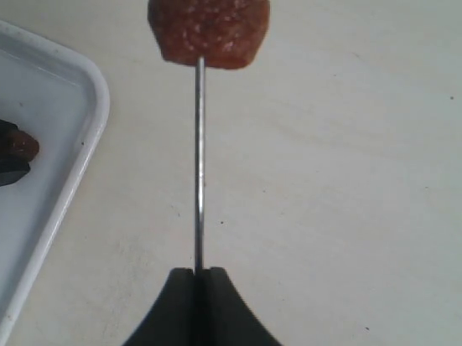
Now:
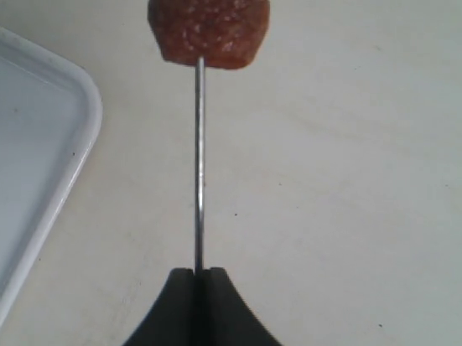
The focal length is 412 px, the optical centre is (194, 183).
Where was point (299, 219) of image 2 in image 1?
[287, 225]
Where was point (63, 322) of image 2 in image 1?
[53, 337]
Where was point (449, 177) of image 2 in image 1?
[433, 179]
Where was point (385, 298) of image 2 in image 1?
[374, 302]
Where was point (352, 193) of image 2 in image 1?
[338, 197]
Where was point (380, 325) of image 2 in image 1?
[370, 329]
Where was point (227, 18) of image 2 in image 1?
moved
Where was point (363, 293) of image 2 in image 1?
[352, 297]
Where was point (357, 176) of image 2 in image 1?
[342, 180]
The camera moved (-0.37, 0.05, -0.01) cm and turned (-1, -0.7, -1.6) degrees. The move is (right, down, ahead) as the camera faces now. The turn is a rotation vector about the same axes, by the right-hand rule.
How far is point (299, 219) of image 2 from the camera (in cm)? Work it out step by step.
Same point in image 1: (287, 225)
Lens distortion: small
With the camera's turn undone = (287, 225) rotated by (1, 0.7, 1.6) degrees = (291, 221)
Shift in x = 291 - 299 = -8 px, too small to triangulate
Depth by eye ~ 18.8 cm
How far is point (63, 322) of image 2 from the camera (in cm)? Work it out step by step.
Same point in image 1: (53, 337)
Lens distortion: small
With the camera's turn undone = (53, 337) rotated by (1, 0.7, 1.6) degrees = (55, 324)
Shift in x = 55 - 63 = -8 px, too small to triangulate
Depth by eye ~ 22.1 cm
